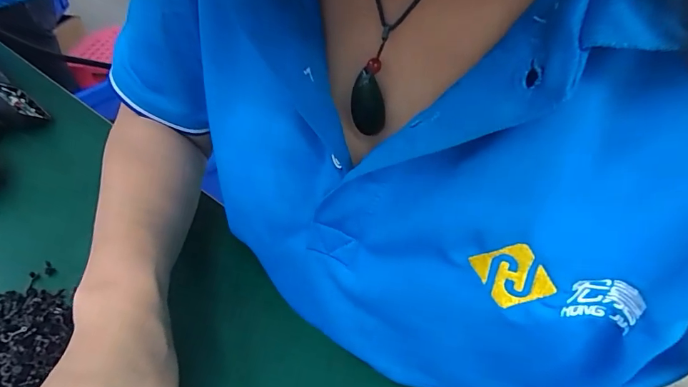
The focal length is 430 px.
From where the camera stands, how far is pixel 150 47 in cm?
28.8

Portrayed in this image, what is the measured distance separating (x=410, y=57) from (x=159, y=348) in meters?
0.18

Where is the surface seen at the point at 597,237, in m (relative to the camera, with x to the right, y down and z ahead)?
(0.088, 0.016, 0.153)

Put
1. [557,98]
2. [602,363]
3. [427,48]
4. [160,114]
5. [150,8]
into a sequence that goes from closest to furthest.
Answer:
[557,98] → [427,48] → [602,363] → [150,8] → [160,114]

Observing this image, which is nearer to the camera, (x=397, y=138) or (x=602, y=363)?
(x=397, y=138)

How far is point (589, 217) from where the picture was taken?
15.0cm

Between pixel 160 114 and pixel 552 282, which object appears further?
pixel 160 114

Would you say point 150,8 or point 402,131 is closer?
point 402,131

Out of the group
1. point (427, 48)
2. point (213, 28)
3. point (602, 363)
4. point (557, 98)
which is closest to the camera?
point (557, 98)

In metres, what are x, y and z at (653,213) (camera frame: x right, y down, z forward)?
(0.098, 0.007, 0.142)

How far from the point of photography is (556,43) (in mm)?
119

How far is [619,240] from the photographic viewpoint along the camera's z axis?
15.0 cm

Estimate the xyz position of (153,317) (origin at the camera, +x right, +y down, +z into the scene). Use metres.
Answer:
(-0.097, 0.064, 0.210)

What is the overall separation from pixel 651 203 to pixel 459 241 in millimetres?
61

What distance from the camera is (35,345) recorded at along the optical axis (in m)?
0.26

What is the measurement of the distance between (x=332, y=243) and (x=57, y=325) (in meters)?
0.21

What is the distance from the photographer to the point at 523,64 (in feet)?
0.42

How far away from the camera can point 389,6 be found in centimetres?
16.4

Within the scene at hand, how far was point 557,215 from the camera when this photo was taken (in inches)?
6.01

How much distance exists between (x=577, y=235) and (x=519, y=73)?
6.4 cm

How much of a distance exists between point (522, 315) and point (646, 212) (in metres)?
0.06

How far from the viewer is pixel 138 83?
0.997ft

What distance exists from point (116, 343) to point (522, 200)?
183 millimetres
